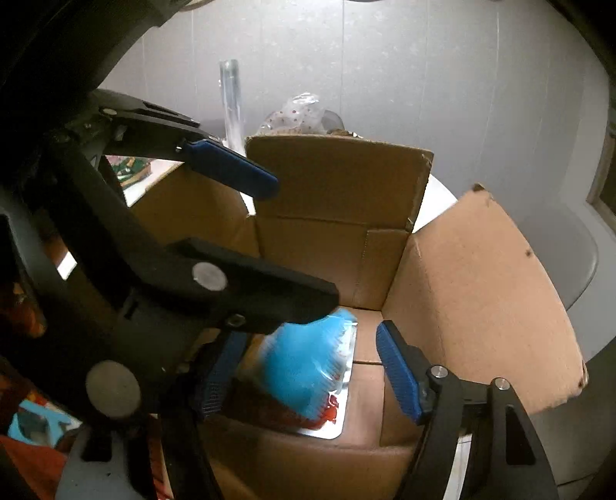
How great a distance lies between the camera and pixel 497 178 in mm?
996

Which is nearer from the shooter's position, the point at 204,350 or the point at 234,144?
the point at 204,350

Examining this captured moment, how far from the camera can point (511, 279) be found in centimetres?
8.6

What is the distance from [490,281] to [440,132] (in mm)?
1227

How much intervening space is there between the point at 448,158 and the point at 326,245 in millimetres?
1233

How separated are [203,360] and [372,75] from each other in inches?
48.43

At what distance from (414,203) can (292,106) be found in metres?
0.47

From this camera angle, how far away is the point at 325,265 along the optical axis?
216 mm

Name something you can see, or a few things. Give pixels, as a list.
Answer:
- red pouch (327, 415)
- blue pack (304, 362)

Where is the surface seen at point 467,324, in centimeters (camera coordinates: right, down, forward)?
(8.2, 3.2, 9.8)

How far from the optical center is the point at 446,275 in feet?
0.41

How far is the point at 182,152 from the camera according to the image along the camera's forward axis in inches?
3.80

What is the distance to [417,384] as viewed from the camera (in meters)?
0.07

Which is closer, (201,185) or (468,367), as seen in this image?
(468,367)

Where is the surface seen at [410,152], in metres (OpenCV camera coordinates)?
(0.067, -0.071, 0.130)

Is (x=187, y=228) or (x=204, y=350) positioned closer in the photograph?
(x=204, y=350)

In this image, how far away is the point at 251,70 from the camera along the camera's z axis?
87.6 cm

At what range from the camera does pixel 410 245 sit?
169 mm
